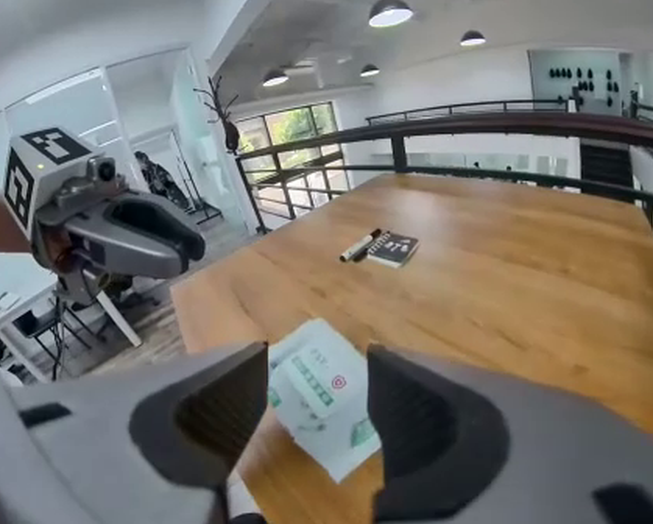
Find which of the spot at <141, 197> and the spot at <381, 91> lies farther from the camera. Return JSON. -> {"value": "spot at <381, 91>"}
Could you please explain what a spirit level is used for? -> A spirit level is used to check whether a surface is perfectly horizontal or vertical.
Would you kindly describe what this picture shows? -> A gripper's jaws reach toward a pale packet with green markings on a wooden table, with a second gripper at the left and a bright room with black railings behind.
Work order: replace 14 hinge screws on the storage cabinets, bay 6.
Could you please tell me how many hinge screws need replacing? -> 14 hinge screws
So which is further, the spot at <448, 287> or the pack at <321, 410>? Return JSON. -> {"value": "spot at <448, 287>"}
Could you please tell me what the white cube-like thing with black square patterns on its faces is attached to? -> It is attached to a grey hand-held gripper.
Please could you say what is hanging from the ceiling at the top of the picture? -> Dome-shaped lamps.
